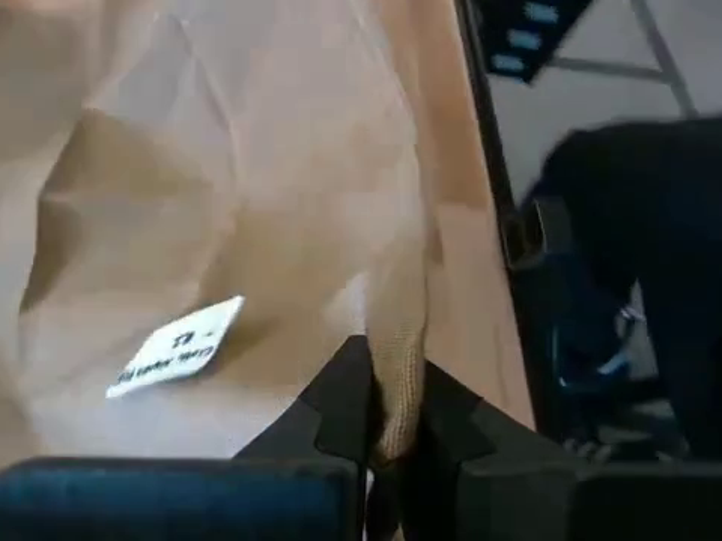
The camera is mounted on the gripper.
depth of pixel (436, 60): 49.9 cm
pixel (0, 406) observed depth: 24.4 cm
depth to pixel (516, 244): 40.0 cm
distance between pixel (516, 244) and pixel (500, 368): 10.3 cm
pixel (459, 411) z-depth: 7.1 cm
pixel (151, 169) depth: 31.4 cm
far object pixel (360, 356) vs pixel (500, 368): Pixel (500, 368)
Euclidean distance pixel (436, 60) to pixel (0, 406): 46.7 cm
